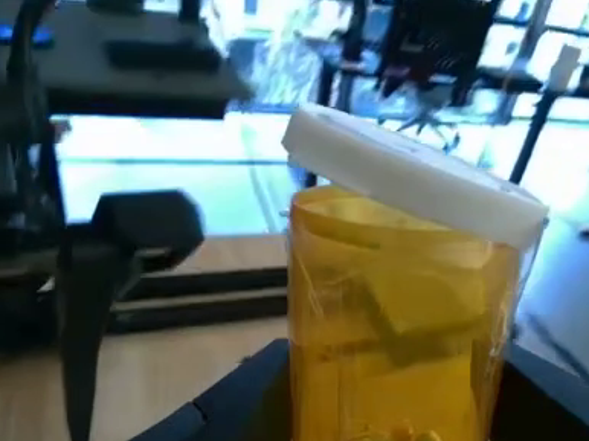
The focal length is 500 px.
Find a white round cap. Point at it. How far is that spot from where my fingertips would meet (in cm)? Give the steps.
Where the fingertips would meet: pixel (394, 358), depth ~ 10.9 cm
White round cap: pixel (399, 171), depth ~ 7.5 cm
Forward = object depth - fingertip depth = 7.5 - 10.9 = -3.4 cm
Right of the fingertips ~ -0.3 cm
Down from the fingertips ~ -3.4 cm
Total distance = sqrt(forward**2 + right**2 + down**2) = sqrt((-3.4)**2 + (-0.3)**2 + (-3.4)**2) = 4.8 cm
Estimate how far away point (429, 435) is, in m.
0.084
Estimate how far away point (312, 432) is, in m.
0.090
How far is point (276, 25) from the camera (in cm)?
330.1
